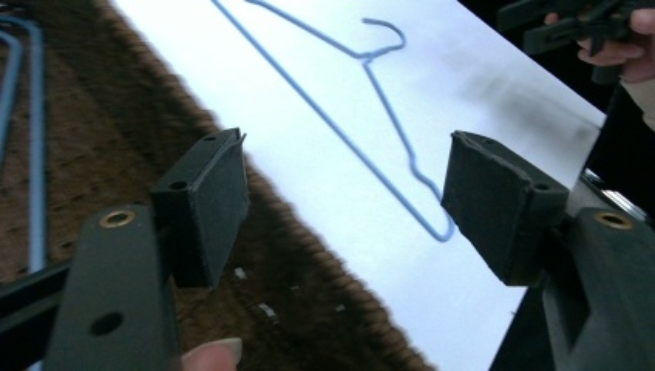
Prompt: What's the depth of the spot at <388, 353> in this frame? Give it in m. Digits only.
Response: 0.111

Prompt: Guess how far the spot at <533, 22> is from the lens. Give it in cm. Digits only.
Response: 42.1

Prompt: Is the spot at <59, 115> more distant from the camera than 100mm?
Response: yep

